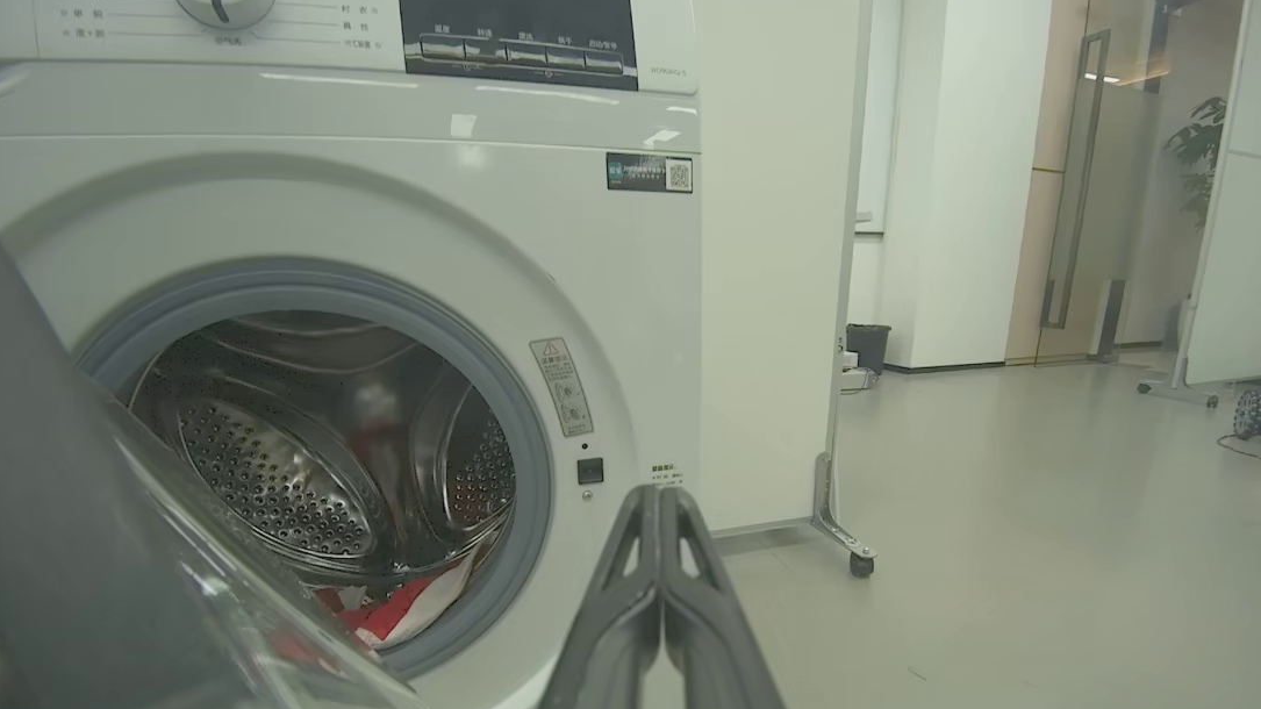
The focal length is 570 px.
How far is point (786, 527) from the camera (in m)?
1.270
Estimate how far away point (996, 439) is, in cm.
216.1
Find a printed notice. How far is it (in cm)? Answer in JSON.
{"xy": [551, 353], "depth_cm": 40.6}
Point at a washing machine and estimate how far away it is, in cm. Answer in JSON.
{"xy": [308, 188], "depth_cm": 30.4}
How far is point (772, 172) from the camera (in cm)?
104.1
